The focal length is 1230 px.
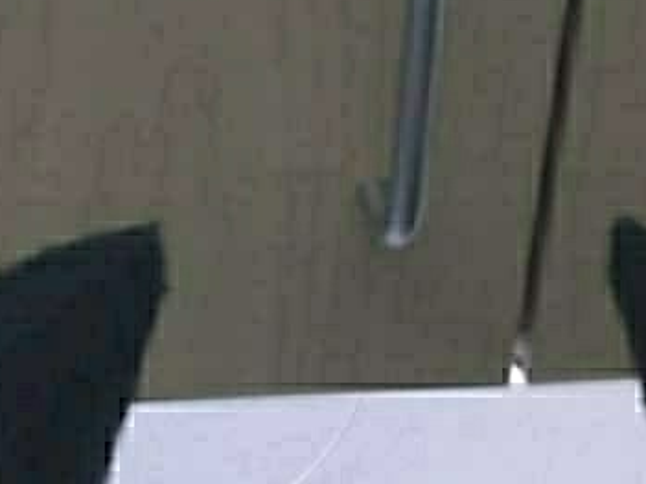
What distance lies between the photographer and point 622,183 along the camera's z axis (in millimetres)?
286

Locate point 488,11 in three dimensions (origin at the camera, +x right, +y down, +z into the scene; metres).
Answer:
(0.035, -0.049, 0.260)

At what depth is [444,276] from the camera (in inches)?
11.32

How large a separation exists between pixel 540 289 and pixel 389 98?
0.064 m

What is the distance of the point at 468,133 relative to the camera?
272 mm

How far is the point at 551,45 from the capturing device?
26.5 centimetres

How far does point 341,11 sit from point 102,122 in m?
0.056

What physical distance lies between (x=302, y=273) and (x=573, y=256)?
6.5 centimetres

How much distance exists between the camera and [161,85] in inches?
10.22

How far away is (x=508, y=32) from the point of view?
26.2 cm

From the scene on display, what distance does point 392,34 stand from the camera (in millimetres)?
260

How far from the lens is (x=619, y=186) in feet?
0.938

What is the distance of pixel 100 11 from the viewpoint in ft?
0.825

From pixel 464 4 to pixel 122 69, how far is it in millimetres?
73

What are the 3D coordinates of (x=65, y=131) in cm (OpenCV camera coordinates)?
(-5.4, -2.3, 26.2)

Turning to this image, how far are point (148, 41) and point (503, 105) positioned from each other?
0.258 ft

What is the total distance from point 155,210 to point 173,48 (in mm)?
37

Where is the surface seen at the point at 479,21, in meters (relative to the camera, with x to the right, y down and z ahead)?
(0.034, -0.048, 0.261)
